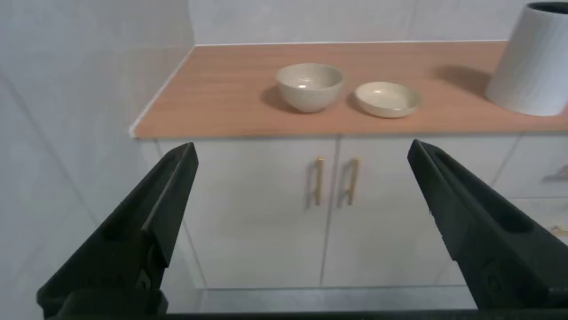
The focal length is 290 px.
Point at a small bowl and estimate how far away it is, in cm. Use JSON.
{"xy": [311, 81], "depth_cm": 65.0}
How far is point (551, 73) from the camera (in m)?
0.544
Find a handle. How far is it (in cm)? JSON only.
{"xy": [356, 160], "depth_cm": 62.5}
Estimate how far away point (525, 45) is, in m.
0.561
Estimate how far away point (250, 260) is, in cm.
86.0
